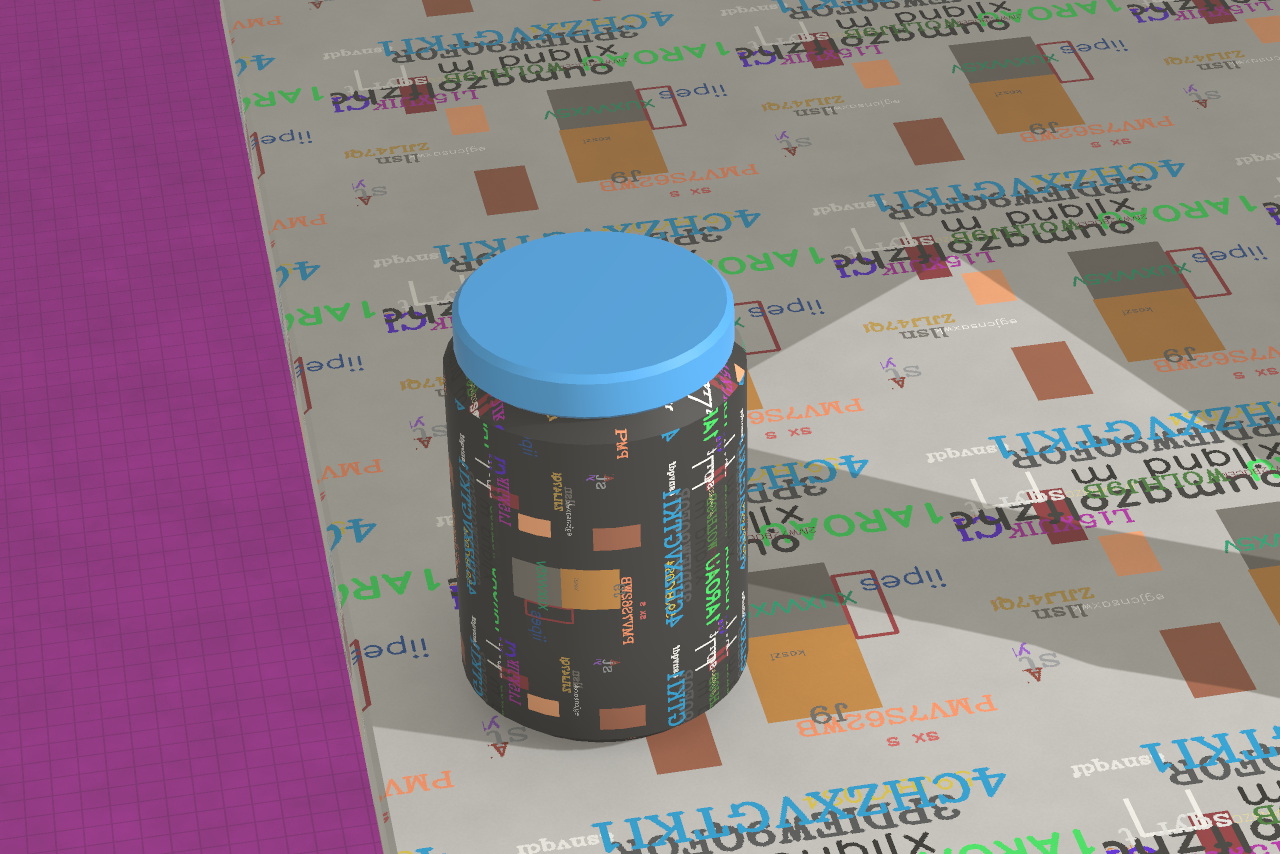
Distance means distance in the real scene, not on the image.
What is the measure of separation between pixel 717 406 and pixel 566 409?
46mm

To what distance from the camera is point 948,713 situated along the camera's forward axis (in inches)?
40.28

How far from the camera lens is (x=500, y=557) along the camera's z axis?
0.982 metres

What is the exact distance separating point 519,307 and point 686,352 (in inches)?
2.13

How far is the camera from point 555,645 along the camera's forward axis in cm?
99.0

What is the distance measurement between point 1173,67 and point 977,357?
232 millimetres

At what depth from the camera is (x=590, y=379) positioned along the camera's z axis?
94.0 centimetres

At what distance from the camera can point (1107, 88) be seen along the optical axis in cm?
134.6

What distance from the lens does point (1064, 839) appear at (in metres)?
0.974

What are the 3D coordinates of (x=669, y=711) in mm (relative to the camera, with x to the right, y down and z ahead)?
(9, 85, 1007)

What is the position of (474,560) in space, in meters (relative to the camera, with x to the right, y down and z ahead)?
(-0.049, 0.039, 0.994)

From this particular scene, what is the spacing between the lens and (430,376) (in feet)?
3.884

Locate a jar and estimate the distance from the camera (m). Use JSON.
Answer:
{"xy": [599, 484], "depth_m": 0.954}

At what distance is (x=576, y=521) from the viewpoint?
3.157ft

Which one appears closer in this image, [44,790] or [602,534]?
[602,534]

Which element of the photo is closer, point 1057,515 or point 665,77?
point 1057,515

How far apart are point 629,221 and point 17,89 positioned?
2.114 meters

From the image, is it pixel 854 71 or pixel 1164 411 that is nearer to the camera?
pixel 1164 411
